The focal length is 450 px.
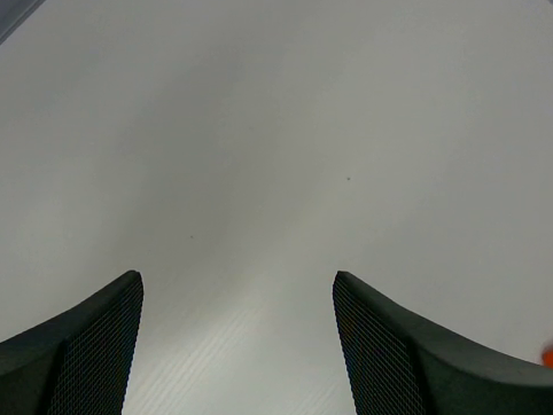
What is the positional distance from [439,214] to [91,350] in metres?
0.388

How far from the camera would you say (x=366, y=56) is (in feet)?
1.427

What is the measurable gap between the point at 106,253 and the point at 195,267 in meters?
0.078

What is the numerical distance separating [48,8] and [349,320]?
0.396 metres

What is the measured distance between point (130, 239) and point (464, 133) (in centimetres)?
32.6

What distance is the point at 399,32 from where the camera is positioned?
44.3cm

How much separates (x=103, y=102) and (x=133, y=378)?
242 mm

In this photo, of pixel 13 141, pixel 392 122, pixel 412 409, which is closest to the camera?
pixel 412 409

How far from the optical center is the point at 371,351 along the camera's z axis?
0.115 meters

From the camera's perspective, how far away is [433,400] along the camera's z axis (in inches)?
3.09

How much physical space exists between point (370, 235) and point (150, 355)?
22.3cm

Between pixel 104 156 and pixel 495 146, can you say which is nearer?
pixel 104 156

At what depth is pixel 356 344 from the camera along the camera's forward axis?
129 millimetres

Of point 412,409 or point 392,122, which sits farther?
point 392,122

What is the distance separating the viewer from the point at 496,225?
0.441m

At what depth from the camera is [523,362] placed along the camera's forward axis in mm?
82

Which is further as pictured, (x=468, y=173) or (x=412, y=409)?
(x=468, y=173)

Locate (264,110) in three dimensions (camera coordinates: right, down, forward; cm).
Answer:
(-1.1, -8.7, 41.3)

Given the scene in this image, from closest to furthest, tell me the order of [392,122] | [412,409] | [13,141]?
[412,409], [13,141], [392,122]

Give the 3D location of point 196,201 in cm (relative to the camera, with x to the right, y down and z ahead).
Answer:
(-7.1, -0.5, 39.5)

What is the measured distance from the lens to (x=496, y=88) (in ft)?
1.493

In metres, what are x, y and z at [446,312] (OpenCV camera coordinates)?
(0.158, 0.098, 0.424)

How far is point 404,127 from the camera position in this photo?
0.435 metres
